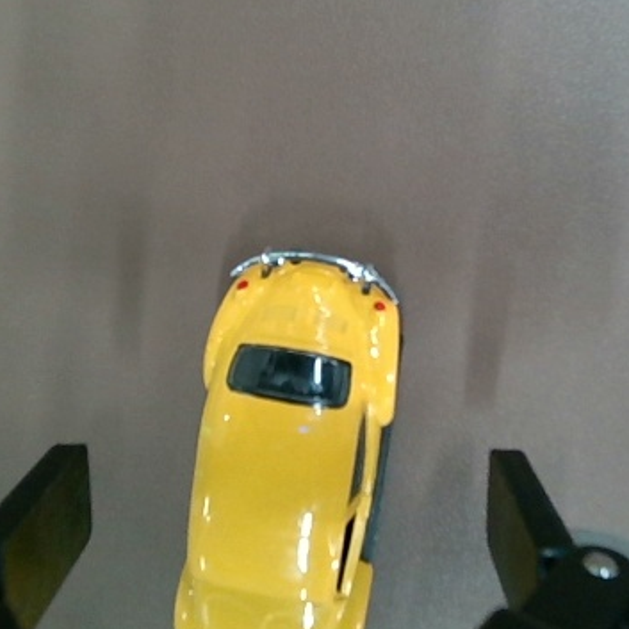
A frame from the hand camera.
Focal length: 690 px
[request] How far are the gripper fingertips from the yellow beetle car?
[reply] The yellow beetle car is 3.7 cm away.
